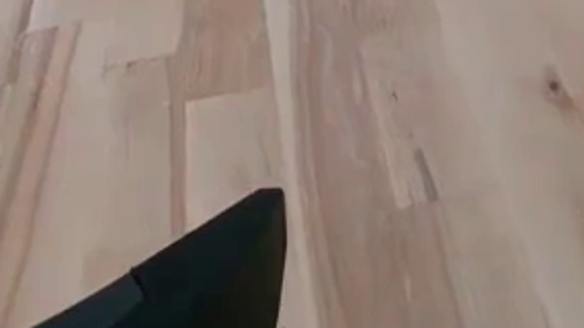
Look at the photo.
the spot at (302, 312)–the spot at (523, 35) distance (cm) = 17
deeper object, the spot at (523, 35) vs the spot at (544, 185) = spot at (523, 35)
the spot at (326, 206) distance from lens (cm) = 28
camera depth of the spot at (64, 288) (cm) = 29
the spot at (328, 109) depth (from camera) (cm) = 31
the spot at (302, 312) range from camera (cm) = 26
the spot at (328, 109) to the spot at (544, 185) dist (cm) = 10
